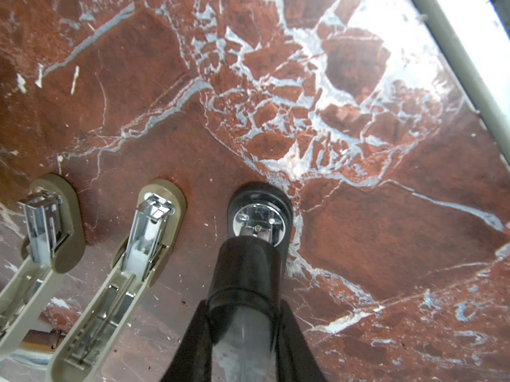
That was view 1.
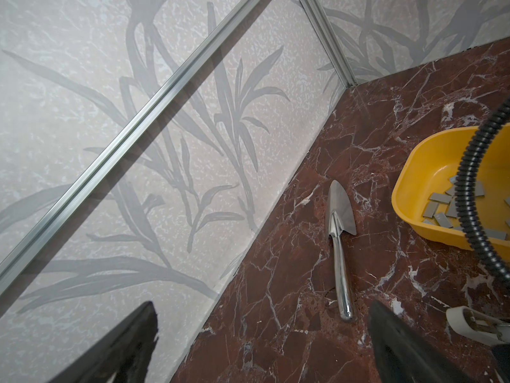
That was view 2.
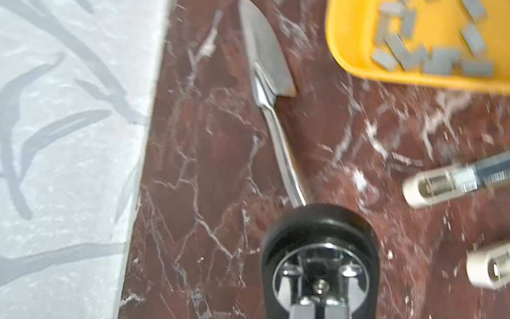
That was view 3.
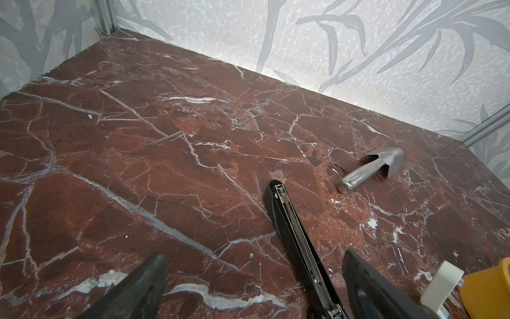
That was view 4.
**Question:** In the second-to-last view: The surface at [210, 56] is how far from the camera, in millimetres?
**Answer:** Around 512 millimetres.

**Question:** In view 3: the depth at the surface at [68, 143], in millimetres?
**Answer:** 555 millimetres or so.

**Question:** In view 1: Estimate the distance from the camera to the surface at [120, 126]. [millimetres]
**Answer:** Maybe 114 millimetres.

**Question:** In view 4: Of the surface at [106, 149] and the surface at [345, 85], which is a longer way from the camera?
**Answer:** The surface at [345, 85] lies farther out.

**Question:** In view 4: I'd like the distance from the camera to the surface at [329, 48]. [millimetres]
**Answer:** Depth: 485 millimetres.

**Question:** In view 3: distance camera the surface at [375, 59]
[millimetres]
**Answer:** About 345 millimetres.

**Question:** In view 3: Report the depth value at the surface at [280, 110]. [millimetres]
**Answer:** It's about 430 millimetres away.

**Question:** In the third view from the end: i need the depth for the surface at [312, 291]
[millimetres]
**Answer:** The surface at [312, 291] sits about 397 millimetres away.

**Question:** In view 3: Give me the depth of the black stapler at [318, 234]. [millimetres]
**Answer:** 97 millimetres from the camera.

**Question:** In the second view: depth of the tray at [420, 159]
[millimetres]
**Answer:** Around 346 millimetres.

